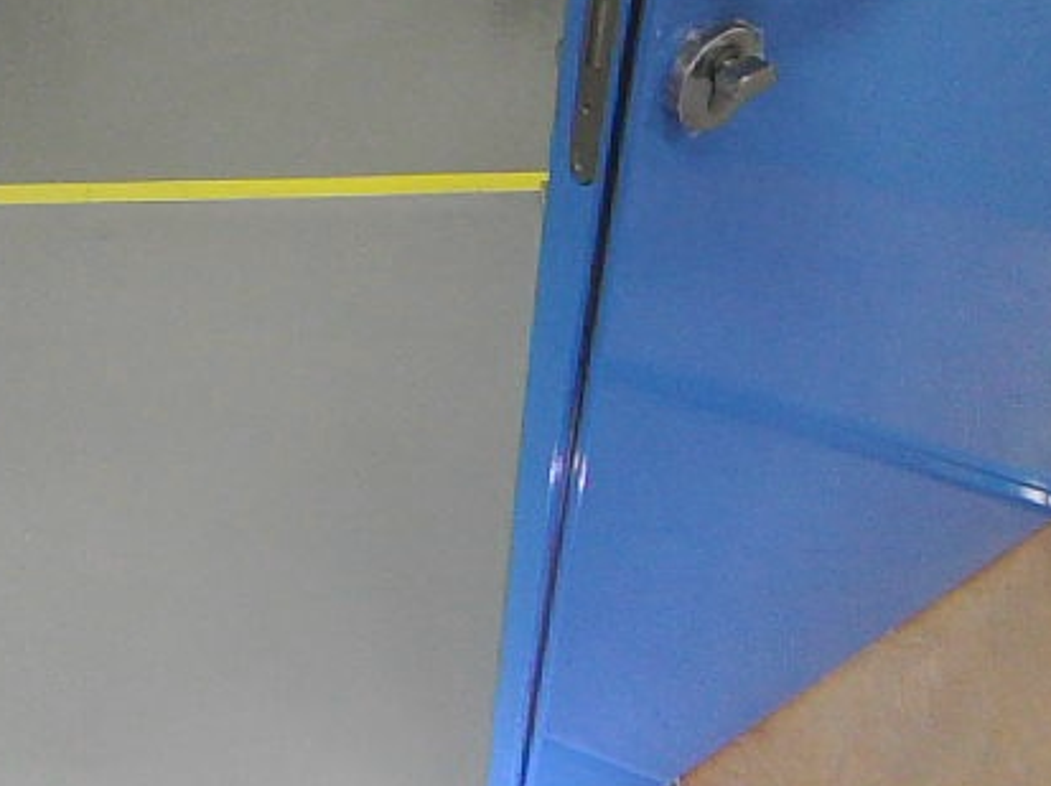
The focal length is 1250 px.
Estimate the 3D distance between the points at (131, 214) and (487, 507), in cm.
84.1
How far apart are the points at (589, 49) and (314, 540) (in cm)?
109.8
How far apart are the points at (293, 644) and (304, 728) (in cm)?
12.5
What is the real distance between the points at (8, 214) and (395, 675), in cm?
111.9
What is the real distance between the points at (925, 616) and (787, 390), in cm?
77.2
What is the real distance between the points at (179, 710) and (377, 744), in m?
0.238
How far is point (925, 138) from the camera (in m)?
0.807
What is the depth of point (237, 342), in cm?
191.6
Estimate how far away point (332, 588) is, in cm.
160.9
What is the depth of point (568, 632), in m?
0.963
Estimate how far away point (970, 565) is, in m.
1.576
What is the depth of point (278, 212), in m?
2.124
